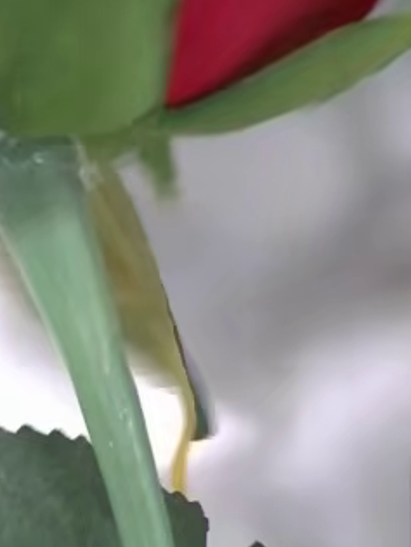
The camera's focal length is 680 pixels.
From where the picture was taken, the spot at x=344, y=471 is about 13 cm away.
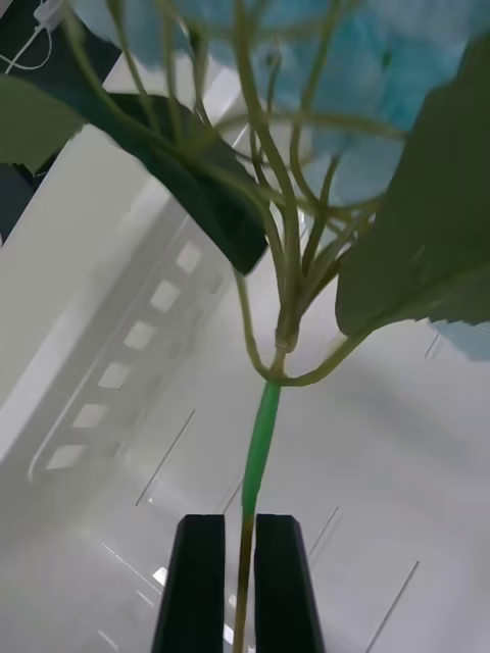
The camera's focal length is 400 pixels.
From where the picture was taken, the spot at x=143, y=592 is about 24 cm away.
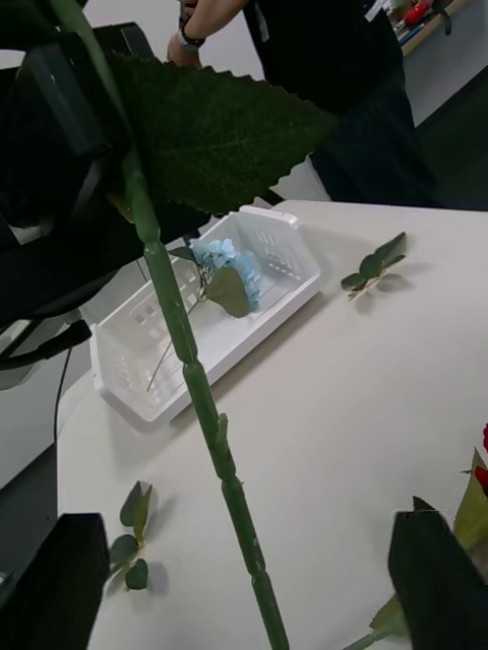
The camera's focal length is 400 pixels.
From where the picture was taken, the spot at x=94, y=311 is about 223 cm away.
